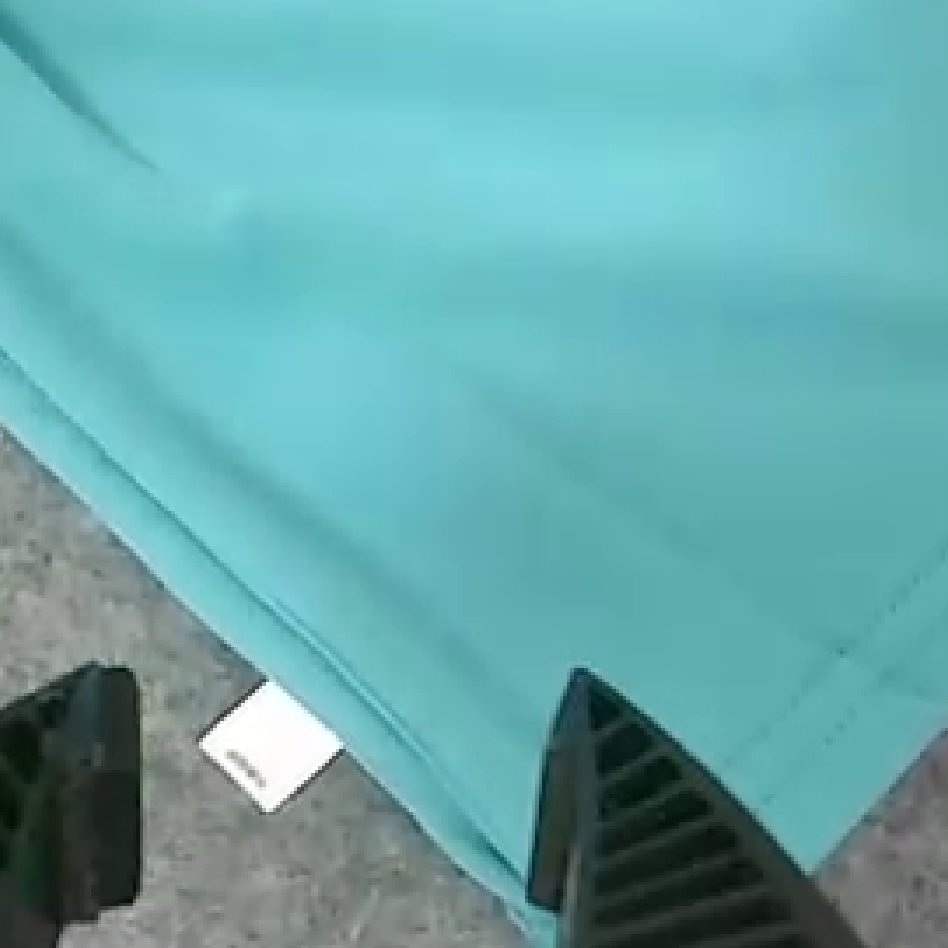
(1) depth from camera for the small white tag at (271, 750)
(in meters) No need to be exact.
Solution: About 0.22 m
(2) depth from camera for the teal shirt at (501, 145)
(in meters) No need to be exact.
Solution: About 0.21 m
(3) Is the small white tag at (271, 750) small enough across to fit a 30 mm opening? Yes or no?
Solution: Yes
